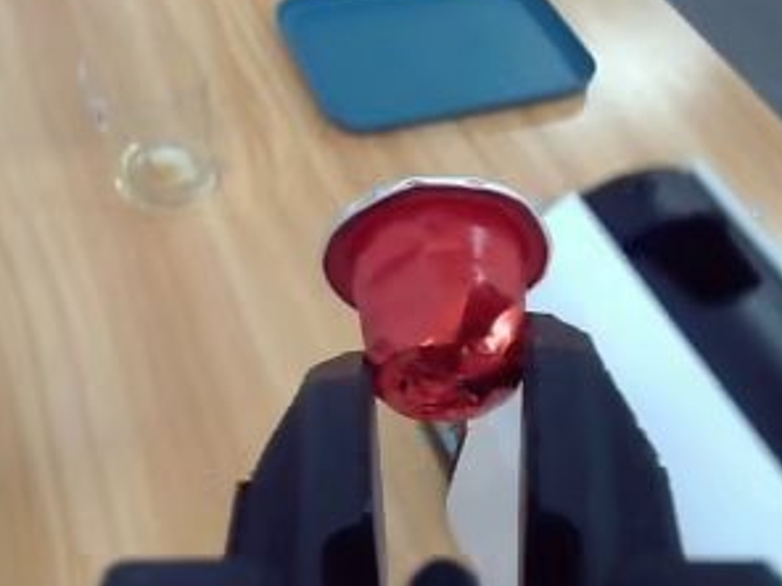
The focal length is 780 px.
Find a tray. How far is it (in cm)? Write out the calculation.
Position in the image: (442, 46)
Endpoints: (300, 66), (572, 30)
Apparent size = sqrt((572 - 300)**2 + (66 - 30)**2) = 274 px
Actual size ~ 24.1 cm
Distance = focal length * actual size / apparent size = 780 * 24.1 / 274 = 68.6 cm
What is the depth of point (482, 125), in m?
0.622
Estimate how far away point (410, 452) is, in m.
0.453
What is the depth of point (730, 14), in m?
2.164
